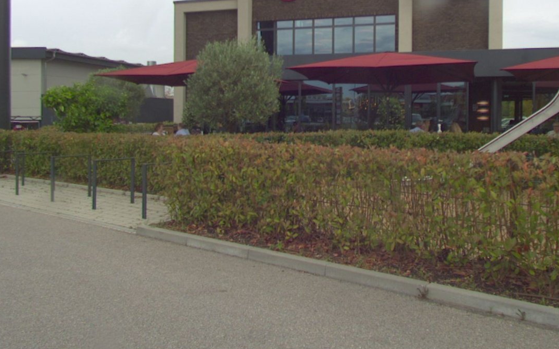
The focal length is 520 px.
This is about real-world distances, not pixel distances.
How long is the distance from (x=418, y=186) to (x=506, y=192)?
0.81m

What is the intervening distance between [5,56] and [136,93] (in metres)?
4.30

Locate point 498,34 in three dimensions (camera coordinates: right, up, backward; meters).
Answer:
(8.82, 5.47, -20.24)

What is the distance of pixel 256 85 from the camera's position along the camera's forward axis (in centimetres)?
904

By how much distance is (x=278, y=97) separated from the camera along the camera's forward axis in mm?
9598

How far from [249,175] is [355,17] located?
18.3 metres

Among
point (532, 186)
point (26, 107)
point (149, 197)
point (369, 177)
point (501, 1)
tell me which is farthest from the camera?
point (26, 107)

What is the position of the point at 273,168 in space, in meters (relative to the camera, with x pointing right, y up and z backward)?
(-0.06, 0.07, -5.82)

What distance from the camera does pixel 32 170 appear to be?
42.7 ft

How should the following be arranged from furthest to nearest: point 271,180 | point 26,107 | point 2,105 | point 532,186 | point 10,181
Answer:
point 26,107
point 2,105
point 10,181
point 271,180
point 532,186

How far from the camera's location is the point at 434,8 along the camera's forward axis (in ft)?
69.2

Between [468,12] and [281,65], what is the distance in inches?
567

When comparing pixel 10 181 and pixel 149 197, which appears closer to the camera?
pixel 149 197

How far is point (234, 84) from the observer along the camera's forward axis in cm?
918

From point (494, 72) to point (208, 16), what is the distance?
13.7 metres

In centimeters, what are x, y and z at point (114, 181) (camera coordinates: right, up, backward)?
(-338, -12, -1082)

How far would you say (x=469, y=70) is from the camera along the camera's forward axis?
1276 centimetres

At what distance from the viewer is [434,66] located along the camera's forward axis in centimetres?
1369

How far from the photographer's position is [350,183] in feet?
16.5

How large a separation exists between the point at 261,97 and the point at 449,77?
8468 millimetres

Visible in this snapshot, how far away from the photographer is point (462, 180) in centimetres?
430

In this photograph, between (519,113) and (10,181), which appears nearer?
(10,181)

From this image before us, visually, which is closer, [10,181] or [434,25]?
[10,181]
